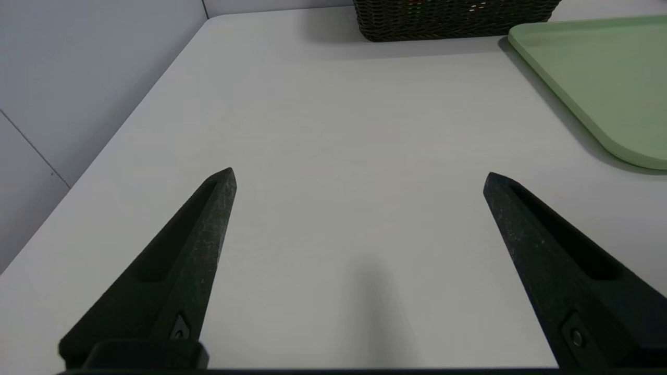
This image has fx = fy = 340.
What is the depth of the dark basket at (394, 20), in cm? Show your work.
True size ≈ 23.0 cm
Opposite edges: (357, 20), (544, 20)
Size in pixels = 544 − 357 = 187 px
Depth = focal length × true size ÷ size in pixels = 340 × 23.0 ÷ 187 = 41.8 cm
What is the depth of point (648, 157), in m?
0.23
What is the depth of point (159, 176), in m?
0.28
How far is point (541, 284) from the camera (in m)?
0.09
